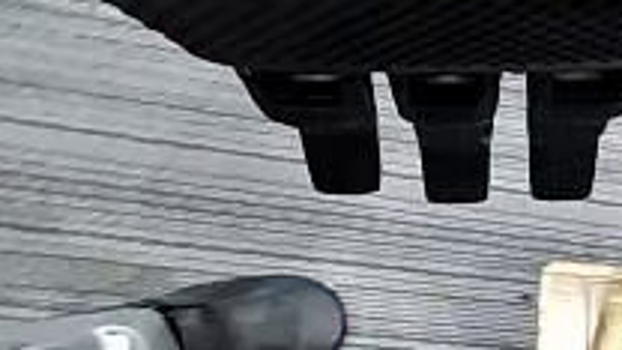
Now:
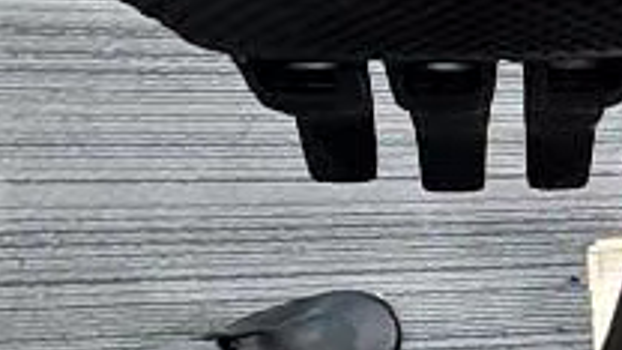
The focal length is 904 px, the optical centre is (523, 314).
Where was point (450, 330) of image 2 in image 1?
[396, 331]
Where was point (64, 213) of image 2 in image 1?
[8, 154]
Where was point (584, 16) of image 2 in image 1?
on the gripper
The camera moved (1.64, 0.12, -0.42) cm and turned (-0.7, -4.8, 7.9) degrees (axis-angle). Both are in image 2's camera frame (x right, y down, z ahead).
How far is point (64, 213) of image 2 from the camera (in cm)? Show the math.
Match in image 1: (8, 154)
Lens distortion: small
Corrected for the turn = (8, 154) rotated by (0.7, 4.8, -7.9) degrees = (86, 214)
Disparity in x = 86 - 64 = 22 px
Pixels from centre = 86 - 523 = -437 px
Depth = (focal length · move right - pixels from centre · move ahead) / disparity = (904 · 1.64 - (-437) · (-0.42)) / 22 = (1482.56 - 183.54) / 22 = 1299.02 / 22 = 59.0 cm
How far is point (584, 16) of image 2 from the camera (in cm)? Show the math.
Match in image 1: it moves with the camera, so can't triangulate
Depth ≈ 7.1 cm
